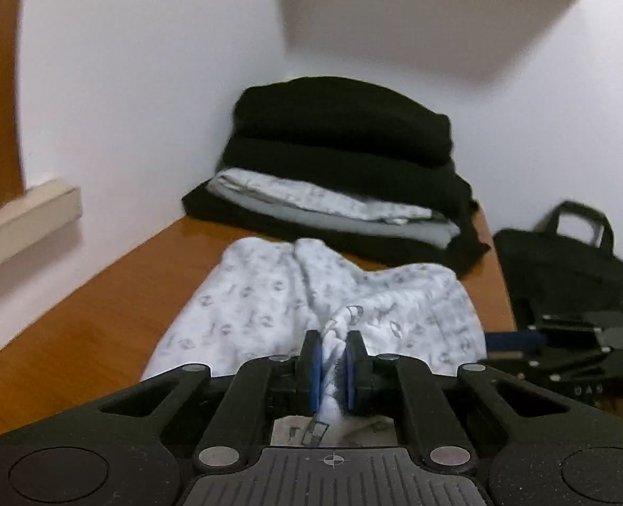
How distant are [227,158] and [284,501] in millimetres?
481

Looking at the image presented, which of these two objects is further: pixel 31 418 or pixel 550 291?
pixel 550 291

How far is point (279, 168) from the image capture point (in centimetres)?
47.7

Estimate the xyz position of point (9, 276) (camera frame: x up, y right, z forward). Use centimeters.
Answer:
(-2.0, -23.2, 23.6)

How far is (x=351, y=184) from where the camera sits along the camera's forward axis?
0.465 meters

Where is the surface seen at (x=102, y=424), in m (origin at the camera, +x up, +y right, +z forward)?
(-0.034, -0.042, 0.065)

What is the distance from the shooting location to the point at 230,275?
0.303 meters

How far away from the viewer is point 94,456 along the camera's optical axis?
0.055 metres

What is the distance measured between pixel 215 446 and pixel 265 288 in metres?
0.229

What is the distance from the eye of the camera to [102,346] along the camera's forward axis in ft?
0.855

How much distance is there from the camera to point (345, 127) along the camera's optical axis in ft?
1.524

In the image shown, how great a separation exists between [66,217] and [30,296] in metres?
0.080

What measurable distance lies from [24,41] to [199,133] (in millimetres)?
276

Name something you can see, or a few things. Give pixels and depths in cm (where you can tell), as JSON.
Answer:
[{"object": "wooden tabletop", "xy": [61, 348], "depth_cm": 24.7}, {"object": "white patterned garment", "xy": [272, 306]}]

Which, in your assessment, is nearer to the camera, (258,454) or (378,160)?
(258,454)

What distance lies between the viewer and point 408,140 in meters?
0.458

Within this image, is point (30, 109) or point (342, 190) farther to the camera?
point (342, 190)

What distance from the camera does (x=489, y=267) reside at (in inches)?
17.99
